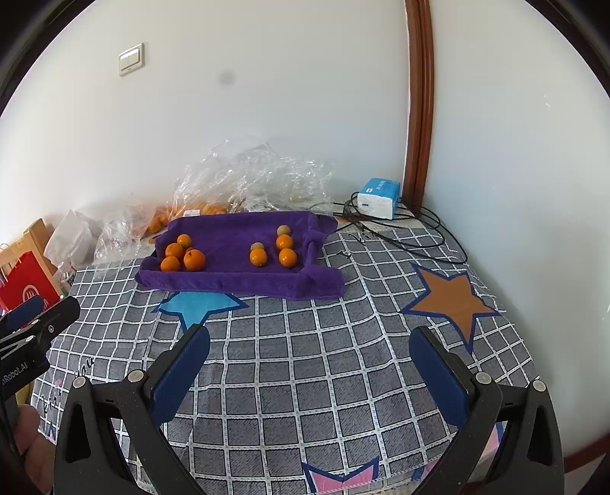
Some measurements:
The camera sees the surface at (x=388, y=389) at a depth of 22.7 centimeters.
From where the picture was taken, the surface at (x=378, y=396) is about 22.4 centimeters away.
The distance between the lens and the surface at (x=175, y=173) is 55.9 centimeters.
